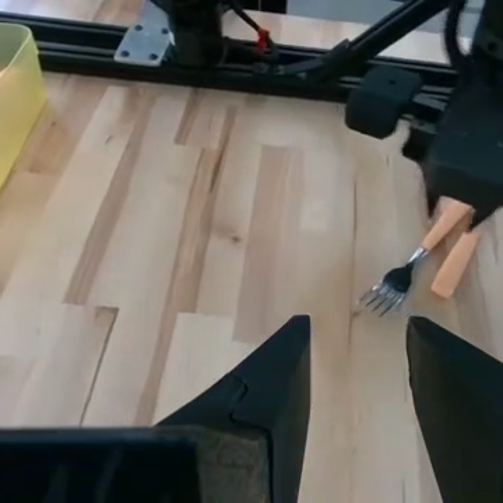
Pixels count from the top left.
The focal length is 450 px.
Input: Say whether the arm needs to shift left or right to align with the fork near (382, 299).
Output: right
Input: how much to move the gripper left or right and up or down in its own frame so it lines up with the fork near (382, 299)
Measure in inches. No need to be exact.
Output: 2 right, 4 down
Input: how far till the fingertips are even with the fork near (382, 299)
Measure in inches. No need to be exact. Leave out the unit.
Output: 9
